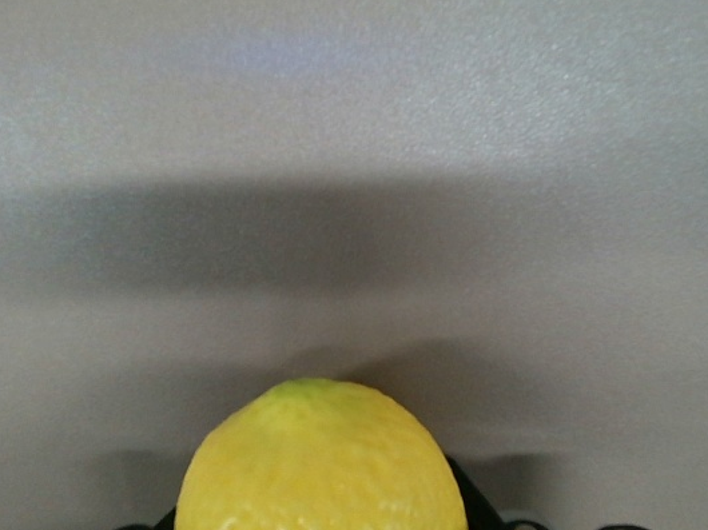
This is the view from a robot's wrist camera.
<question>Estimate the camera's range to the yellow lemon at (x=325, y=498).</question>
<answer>97 mm, roughly.</answer>
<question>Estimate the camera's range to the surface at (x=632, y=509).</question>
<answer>145 mm, roughly.</answer>
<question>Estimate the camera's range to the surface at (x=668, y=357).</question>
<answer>136 mm, roughly.</answer>
